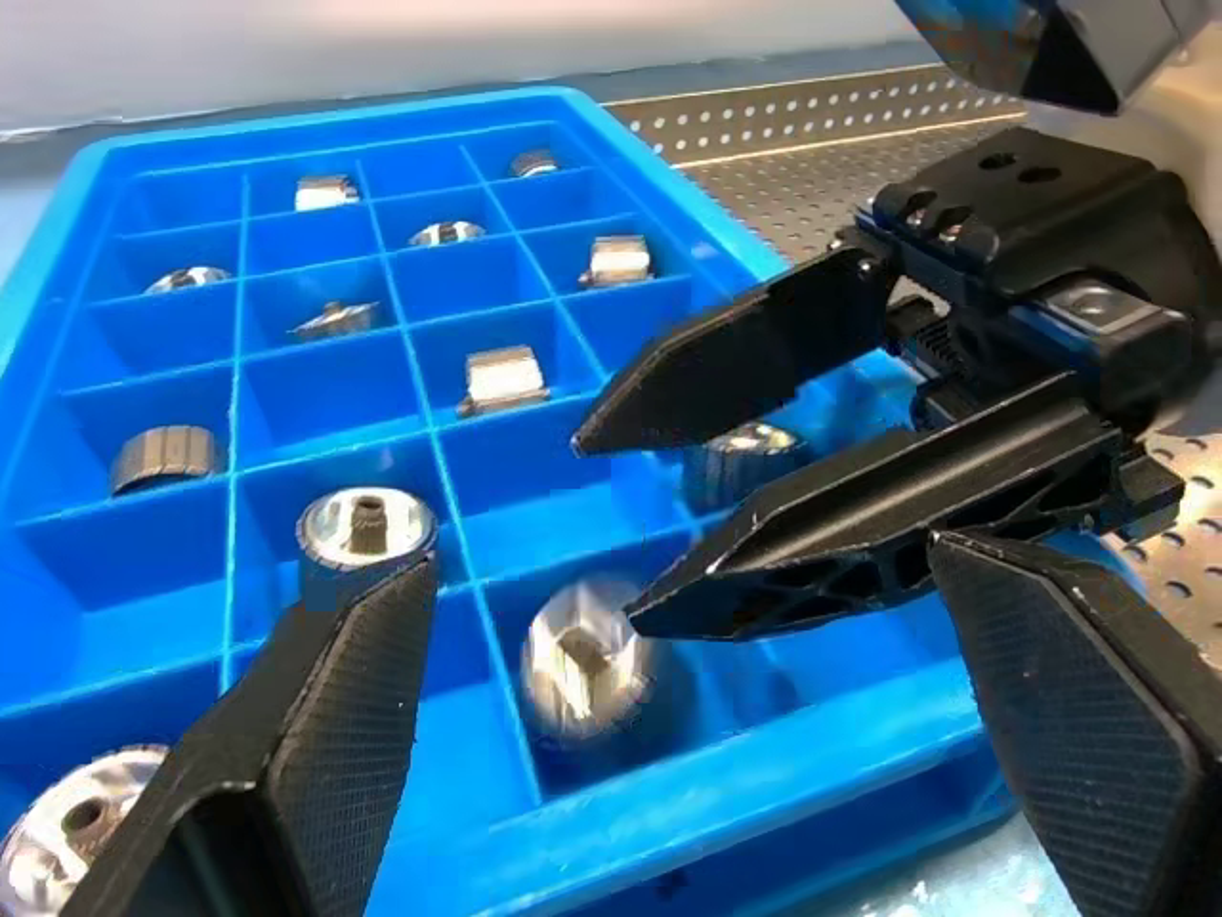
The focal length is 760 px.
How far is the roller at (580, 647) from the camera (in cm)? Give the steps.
Real size ≈ 3.4 cm
Endpoints: (561, 588), (609, 733)
Size in pixels = √((609 - 561)² + (733 - 588)²) = 153 px
Depth = focal length × real size / size in pixels = 760 × 3.4 / 153 = 16.9 cm
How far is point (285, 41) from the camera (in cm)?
51.8
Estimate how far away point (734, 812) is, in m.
0.114
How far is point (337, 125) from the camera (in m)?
0.337
